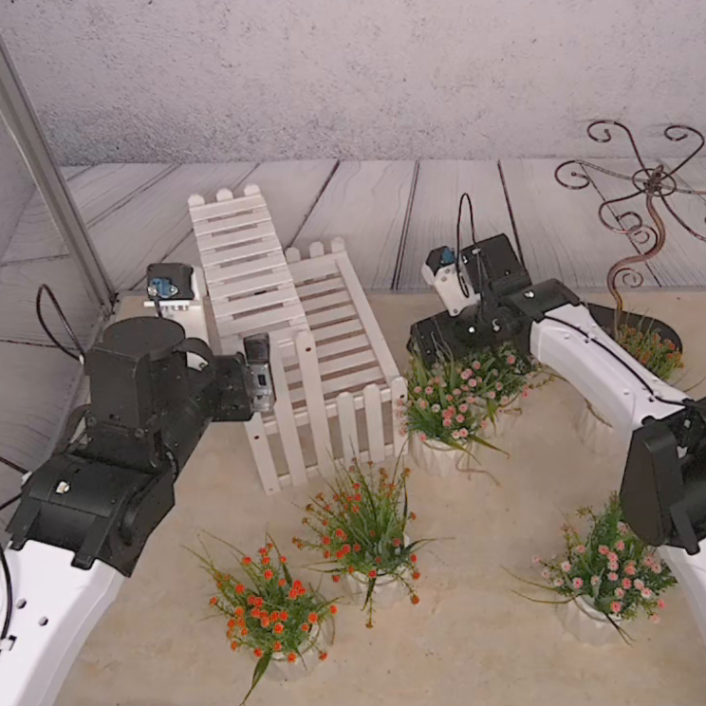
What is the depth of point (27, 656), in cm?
41.8
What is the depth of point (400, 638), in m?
0.863
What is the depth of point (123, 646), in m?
0.860
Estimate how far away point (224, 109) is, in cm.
101.3
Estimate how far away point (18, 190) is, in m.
1.020
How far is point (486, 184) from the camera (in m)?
1.112
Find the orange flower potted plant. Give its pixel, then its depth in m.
(268, 617), 0.722 m
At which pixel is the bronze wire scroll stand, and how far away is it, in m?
(651, 184), 0.925 m
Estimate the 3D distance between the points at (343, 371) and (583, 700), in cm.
49.2
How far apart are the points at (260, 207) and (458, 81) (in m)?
0.323
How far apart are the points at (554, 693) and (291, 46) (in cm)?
86.5
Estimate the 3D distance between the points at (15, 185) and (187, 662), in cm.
69.1
